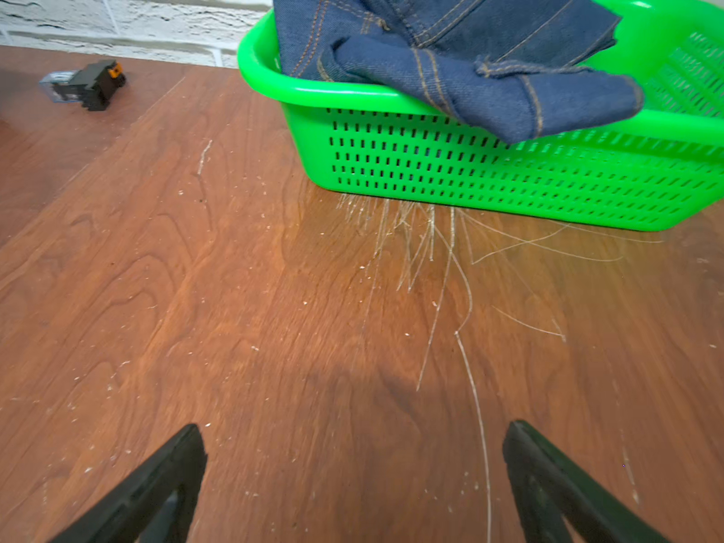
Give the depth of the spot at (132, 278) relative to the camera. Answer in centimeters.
Around 20.7 centimeters.
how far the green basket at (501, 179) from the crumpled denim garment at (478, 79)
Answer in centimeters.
Around 8.3 centimeters.
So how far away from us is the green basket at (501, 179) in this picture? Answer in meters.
Around 0.214 meters.
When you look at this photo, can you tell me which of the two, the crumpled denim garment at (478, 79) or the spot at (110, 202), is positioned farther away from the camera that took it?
The spot at (110, 202).
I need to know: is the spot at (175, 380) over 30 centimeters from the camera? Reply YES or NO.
NO.
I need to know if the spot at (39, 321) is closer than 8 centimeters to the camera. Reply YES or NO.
NO.
